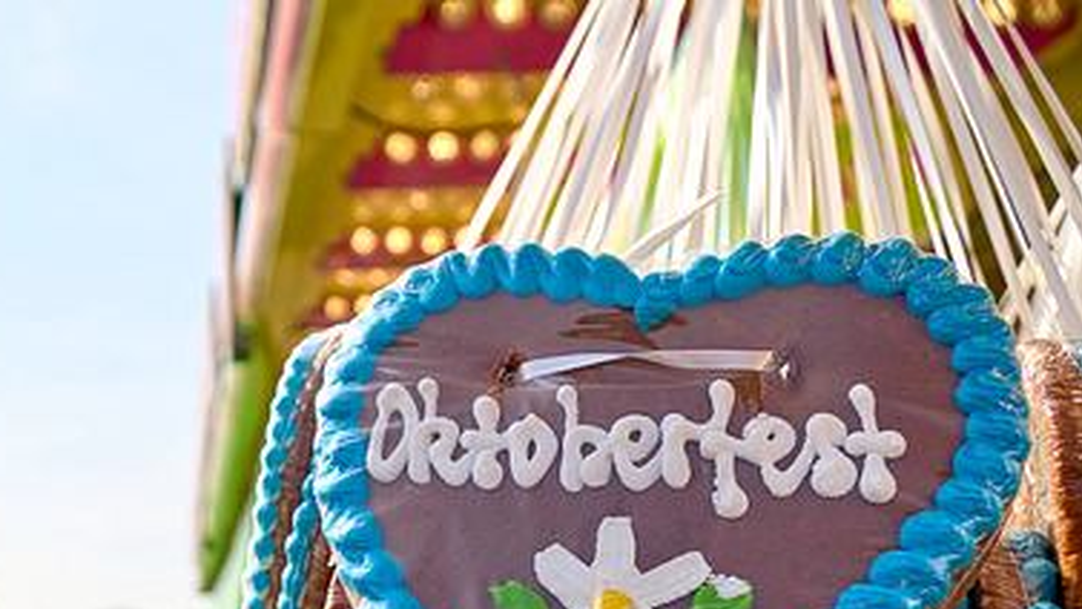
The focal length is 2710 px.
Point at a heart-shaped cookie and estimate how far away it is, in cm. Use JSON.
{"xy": [661, 507], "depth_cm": 75.5}
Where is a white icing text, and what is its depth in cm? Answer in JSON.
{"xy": [632, 446], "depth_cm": 76.2}
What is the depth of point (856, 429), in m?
0.75
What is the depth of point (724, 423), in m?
0.76
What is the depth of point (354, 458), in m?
0.79
